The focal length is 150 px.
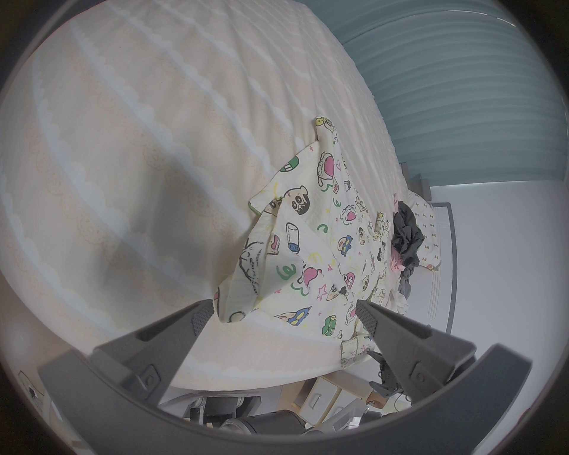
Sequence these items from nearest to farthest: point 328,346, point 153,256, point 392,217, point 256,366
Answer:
point 153,256
point 256,366
point 328,346
point 392,217

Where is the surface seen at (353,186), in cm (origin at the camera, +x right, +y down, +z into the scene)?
(16.4, -9.8, 33.8)

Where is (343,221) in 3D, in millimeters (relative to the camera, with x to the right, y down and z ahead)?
(116, -13, 287)

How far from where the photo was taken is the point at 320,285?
202 mm

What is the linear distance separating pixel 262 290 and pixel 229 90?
22.7 cm

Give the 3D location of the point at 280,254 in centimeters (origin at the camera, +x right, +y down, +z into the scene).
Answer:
(-0.4, 2.6, 14.6)

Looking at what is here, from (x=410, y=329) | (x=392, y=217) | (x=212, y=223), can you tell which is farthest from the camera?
(x=392, y=217)

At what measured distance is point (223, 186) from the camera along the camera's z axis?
14.4 cm

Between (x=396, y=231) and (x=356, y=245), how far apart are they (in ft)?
1.693

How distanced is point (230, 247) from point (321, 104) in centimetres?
34.8

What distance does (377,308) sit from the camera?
2.76 inches

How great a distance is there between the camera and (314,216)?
8.20 inches

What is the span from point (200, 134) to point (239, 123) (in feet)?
0.170

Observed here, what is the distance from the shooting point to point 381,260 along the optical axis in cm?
48.5

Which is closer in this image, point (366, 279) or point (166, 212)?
point (166, 212)

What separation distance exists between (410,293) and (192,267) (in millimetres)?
1234

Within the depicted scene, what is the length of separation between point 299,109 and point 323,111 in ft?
0.319

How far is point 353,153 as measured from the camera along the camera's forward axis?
366 mm

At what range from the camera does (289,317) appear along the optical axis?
0.178 metres

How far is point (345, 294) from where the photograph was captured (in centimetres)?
26.8

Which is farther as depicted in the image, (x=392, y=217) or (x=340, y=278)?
(x=392, y=217)

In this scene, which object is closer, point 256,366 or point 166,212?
point 166,212

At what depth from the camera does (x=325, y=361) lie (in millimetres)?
273
